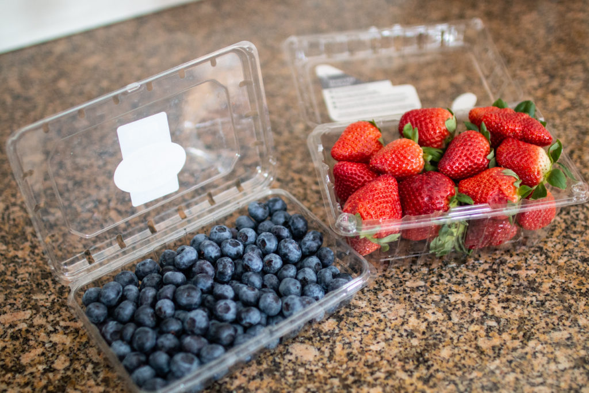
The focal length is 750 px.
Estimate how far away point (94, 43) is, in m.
0.748
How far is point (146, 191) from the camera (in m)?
0.527
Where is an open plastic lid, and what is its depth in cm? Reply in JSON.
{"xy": [146, 162], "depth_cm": 51.7}
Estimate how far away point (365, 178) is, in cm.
51.2
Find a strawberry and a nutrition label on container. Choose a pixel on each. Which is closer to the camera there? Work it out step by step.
Strawberry: at (375, 209), depth ≈ 48.6 cm
Nutrition label on container: at (363, 96), depth ≈ 63.7 cm
Comparison: 48.6 < 63.7
Closer to the camera: strawberry
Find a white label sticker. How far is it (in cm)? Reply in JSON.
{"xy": [148, 159], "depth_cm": 51.7}
